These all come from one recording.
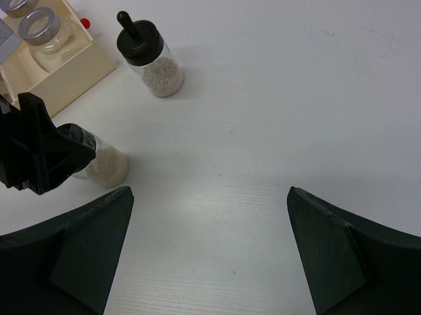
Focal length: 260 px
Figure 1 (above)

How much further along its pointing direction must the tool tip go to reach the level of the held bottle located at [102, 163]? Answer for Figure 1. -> roughly 5.4 inches
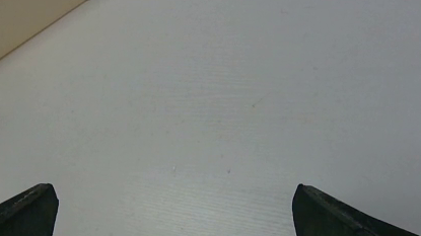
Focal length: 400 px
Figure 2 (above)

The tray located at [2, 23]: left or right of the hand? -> left
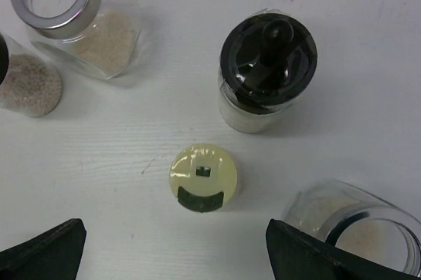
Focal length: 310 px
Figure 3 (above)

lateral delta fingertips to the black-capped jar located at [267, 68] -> right 2.3 inches
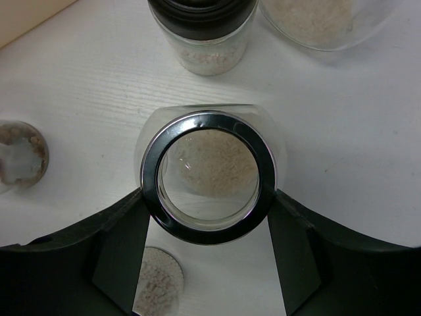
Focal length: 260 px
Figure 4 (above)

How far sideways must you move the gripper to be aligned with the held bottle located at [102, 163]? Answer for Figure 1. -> left 5.7 inches
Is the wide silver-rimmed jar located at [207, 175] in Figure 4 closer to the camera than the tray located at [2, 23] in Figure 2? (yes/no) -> yes
